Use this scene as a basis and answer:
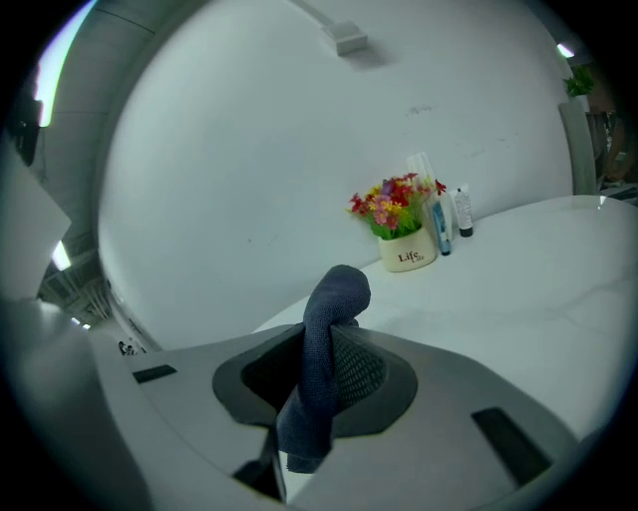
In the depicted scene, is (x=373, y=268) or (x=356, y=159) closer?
(x=356, y=159)

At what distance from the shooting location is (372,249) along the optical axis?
385 mm

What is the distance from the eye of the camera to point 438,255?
10.93 inches

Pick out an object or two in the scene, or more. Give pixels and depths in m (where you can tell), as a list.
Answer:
- flower pot [399,235]: 0.287 m
- cloth [322,369]: 0.093 m
- tabletop [538,290]

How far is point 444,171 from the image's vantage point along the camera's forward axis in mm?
277

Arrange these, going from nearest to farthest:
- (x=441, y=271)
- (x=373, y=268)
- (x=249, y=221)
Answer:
(x=441, y=271) < (x=373, y=268) < (x=249, y=221)

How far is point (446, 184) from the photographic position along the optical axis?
287 mm

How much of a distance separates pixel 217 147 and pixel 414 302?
0.618 metres

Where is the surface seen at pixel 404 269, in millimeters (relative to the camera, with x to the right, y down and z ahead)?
(187, 35, 302)

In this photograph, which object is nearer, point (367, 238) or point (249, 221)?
point (367, 238)

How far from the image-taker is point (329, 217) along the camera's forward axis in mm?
374

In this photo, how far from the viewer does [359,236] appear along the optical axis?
37.8cm

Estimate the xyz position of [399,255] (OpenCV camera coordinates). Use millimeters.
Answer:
(170, 4, 294)

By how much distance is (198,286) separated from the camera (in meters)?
0.576

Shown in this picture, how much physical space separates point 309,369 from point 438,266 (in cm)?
30.4

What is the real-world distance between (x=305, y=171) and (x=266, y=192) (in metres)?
0.118

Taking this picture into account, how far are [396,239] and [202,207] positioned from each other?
1.895ft

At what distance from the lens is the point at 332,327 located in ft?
0.331
